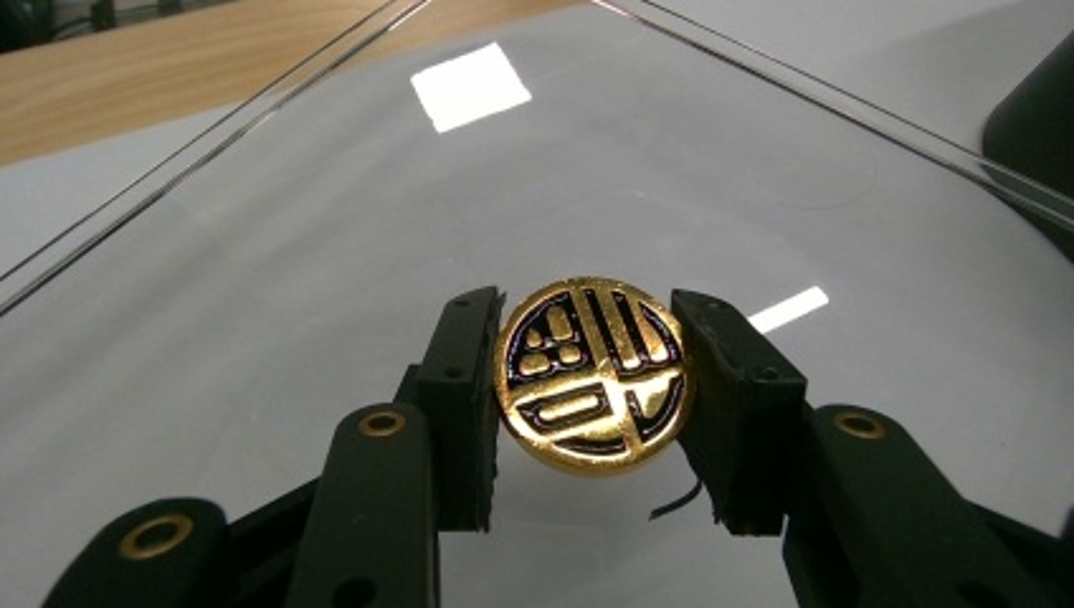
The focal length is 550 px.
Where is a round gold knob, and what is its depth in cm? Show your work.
Pixel: (596, 378)
Edges: (569, 279), (617, 468)
Apparent size = sqrt((617 - 569)**2 + (468 - 279)**2) = 195 px
Physical size ~ 3.3 cm
Depth = focal length * physical size / apparent size = 550 * 3.3 / 195 = 9.3 cm
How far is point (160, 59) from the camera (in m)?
0.216
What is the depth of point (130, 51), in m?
0.218
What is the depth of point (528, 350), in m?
0.092
